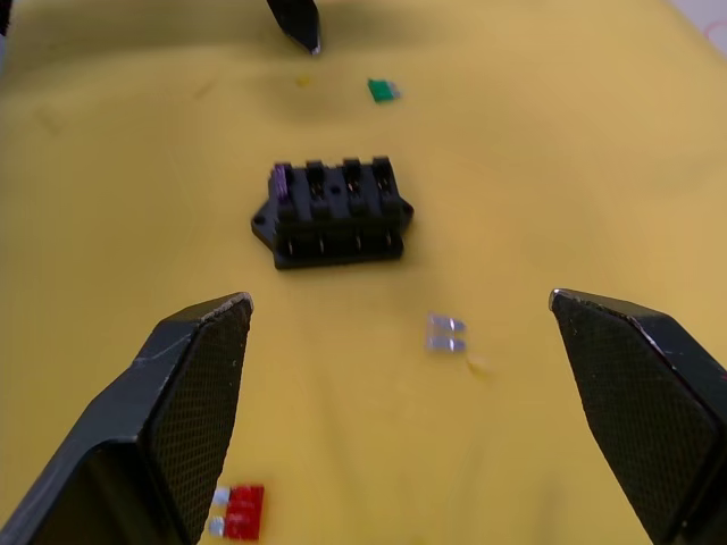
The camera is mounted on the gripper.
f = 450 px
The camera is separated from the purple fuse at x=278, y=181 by 209 mm.
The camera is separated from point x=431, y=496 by 164 mm.
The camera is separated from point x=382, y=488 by 167 mm.
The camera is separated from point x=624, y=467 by 76 mm.
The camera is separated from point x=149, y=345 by 70 mm.
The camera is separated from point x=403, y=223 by 219 mm.
